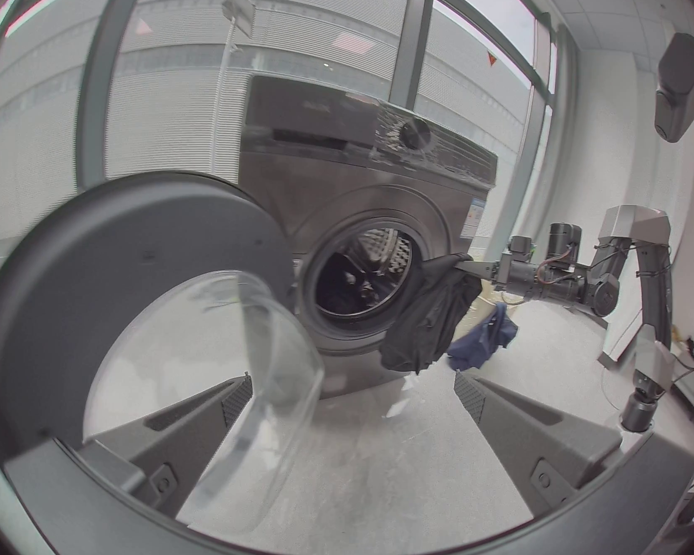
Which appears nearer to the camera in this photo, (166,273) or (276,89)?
(166,273)

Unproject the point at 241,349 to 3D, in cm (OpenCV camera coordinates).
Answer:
(-11.1, 7.7, 21.2)

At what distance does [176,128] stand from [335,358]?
1.073m

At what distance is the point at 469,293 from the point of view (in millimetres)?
391

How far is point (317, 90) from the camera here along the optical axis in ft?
0.865

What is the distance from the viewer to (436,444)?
0.590 meters

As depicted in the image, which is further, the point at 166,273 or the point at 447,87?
the point at 447,87

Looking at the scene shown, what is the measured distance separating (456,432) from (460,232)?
693mm

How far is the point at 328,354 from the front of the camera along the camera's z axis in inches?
22.44

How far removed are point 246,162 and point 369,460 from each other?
79.3 centimetres

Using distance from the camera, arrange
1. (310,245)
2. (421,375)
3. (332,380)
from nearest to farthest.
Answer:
(310,245), (332,380), (421,375)

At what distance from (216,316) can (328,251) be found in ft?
0.880

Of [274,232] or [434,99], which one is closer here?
[274,232]

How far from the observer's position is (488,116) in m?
1.162

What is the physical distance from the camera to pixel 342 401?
2.317ft

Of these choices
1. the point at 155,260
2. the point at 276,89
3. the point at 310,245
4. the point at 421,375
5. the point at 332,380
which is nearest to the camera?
the point at 155,260

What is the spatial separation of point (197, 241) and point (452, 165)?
473 mm

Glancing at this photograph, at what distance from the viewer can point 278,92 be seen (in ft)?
0.806

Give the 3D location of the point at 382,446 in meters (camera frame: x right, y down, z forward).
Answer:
(0.111, 0.534, 0.578)

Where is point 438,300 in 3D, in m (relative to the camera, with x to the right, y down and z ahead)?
(0.170, 0.044, 0.386)

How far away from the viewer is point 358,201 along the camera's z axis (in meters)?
0.390

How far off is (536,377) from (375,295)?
41.09 inches

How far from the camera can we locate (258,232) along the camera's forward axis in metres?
0.227
